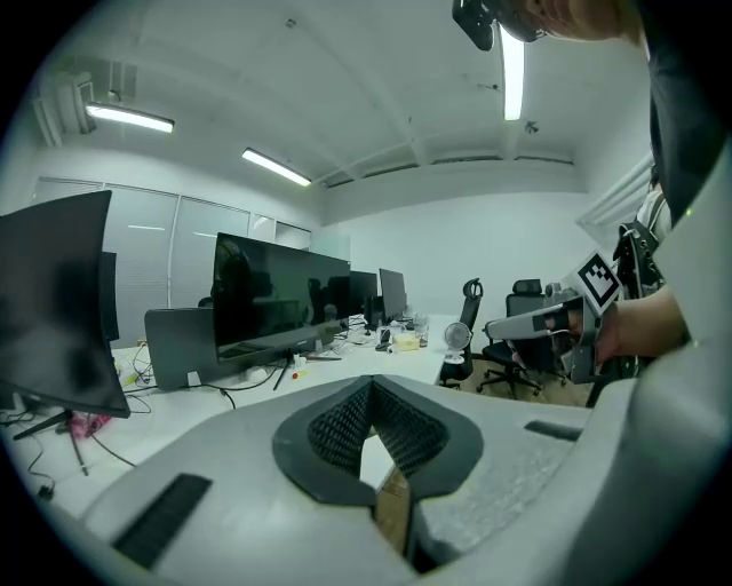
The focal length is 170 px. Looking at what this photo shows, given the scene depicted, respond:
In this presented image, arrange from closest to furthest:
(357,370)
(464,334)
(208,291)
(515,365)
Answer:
1. (357,370)
2. (464,334)
3. (515,365)
4. (208,291)

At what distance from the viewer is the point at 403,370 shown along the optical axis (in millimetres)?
646

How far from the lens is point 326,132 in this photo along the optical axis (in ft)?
7.34

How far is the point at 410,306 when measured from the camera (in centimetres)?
182.4

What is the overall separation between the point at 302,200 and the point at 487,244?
3686 millimetres

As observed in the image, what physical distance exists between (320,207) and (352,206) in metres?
0.90

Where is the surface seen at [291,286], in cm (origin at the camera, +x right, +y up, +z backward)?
(-27.6, 1.6, -59.5)

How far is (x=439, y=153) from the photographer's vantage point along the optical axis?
2.58m

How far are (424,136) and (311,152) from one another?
212.7 cm

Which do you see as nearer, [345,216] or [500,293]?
[500,293]

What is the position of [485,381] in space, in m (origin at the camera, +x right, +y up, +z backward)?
(1.276, -0.980, -1.537)

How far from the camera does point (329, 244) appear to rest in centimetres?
350.0

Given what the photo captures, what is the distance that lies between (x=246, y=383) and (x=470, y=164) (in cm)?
385.7

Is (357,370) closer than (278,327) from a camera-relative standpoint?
No

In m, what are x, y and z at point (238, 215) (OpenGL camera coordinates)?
(-2.130, 1.249, -2.345)

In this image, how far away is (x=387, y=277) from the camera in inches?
52.61

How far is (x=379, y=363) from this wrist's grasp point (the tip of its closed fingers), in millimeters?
664

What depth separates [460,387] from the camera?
163.9cm

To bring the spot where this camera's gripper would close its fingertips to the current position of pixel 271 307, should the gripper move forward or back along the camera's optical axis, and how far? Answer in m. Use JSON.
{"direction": "forward", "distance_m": 0.419}

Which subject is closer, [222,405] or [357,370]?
[222,405]

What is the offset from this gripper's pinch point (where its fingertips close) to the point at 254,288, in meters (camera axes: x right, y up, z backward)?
(-0.353, 0.060, -0.365)

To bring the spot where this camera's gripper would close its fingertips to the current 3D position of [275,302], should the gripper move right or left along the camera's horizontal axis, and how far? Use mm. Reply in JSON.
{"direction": "left", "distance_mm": 317}

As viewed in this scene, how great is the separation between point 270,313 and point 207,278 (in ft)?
8.26

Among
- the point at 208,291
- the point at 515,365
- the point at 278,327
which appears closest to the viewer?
the point at 278,327

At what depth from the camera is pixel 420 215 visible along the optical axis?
110.53 inches

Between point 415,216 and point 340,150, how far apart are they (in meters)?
1.91

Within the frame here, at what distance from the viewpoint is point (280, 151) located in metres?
2.56
